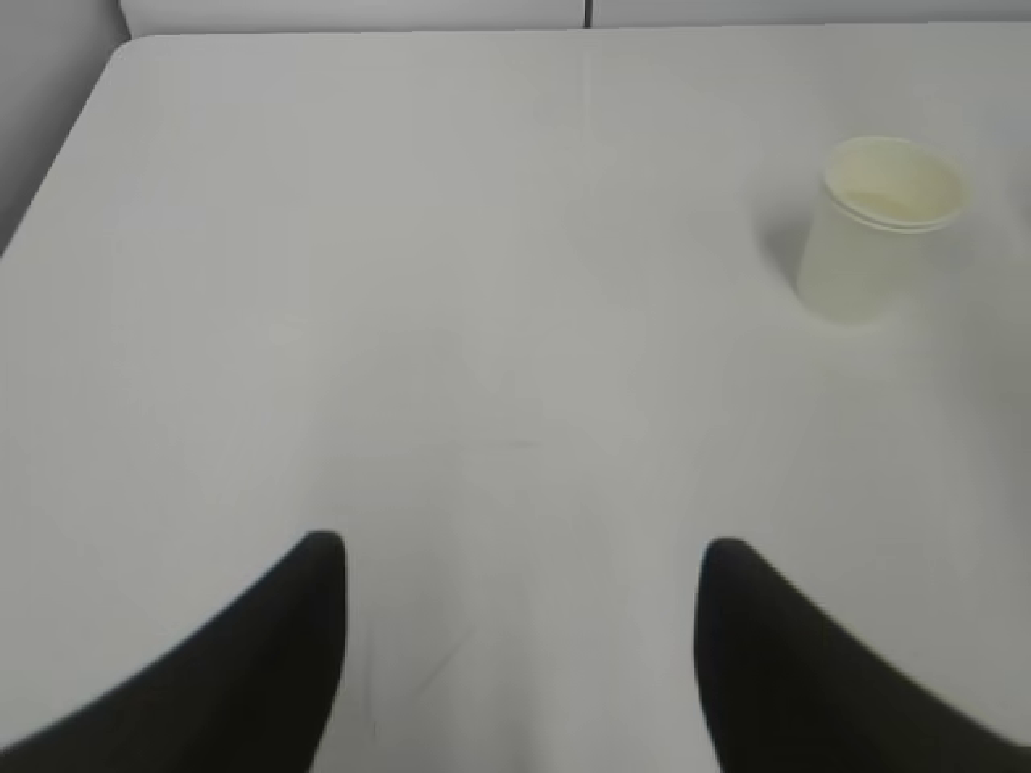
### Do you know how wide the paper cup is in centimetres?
6.1 centimeters

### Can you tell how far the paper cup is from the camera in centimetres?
44.6 centimeters

